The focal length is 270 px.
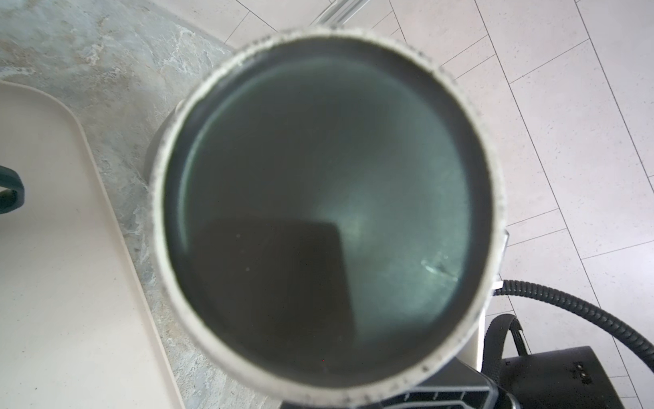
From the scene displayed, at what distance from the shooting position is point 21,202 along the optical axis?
0.666 feet

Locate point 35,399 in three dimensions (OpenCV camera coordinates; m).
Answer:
(-0.214, 0.134, 0.186)

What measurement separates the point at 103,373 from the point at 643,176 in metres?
0.78

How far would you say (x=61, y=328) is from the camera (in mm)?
213

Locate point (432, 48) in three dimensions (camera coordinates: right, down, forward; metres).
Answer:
(0.217, -0.297, 0.579)

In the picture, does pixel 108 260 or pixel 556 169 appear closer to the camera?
pixel 108 260

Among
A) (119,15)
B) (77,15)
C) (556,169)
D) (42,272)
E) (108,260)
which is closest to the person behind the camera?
(42,272)

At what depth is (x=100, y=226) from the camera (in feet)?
0.87

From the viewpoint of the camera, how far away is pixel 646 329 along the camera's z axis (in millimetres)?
458

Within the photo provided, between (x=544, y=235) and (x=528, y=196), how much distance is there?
7.6 centimetres

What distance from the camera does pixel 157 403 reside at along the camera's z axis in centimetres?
24.1

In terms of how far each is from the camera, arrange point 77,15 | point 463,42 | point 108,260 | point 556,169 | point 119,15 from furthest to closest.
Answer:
point 463,42, point 556,169, point 119,15, point 77,15, point 108,260

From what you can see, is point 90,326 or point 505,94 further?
point 505,94

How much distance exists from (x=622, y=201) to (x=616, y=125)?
0.12 metres

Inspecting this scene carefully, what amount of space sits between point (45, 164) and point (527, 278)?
739mm

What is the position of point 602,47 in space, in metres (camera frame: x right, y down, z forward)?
(0.455, -0.241, 0.466)

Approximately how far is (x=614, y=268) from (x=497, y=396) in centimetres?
53.3

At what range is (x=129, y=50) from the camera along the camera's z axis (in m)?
0.38

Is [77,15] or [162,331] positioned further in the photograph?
[77,15]

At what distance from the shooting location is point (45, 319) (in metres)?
0.21

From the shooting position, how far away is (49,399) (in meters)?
0.19

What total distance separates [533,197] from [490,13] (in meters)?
0.33

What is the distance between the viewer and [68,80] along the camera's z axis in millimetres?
300
